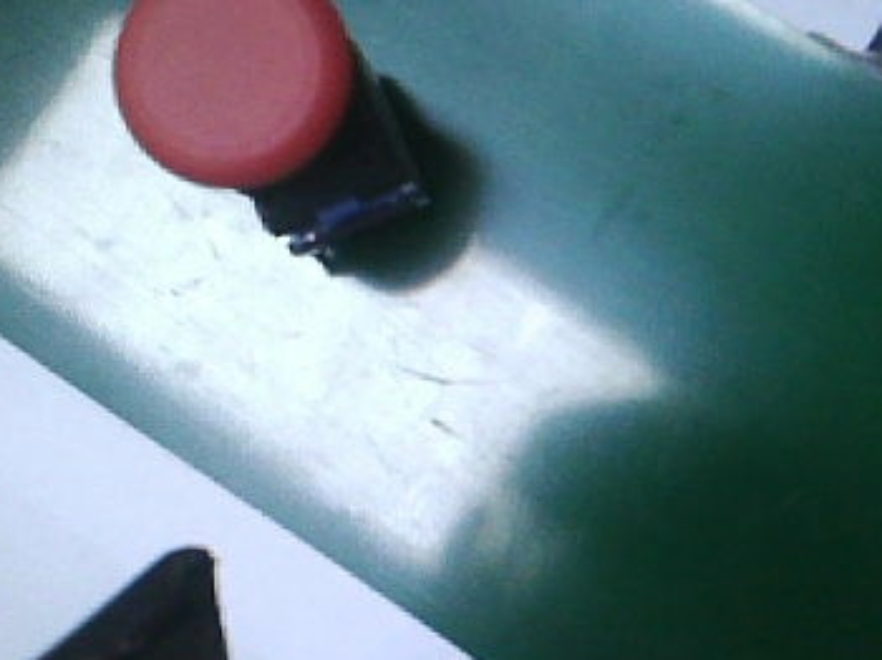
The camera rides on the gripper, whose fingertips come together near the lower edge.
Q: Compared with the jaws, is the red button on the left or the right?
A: Left, I think.
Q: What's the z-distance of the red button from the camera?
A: 176 millimetres.
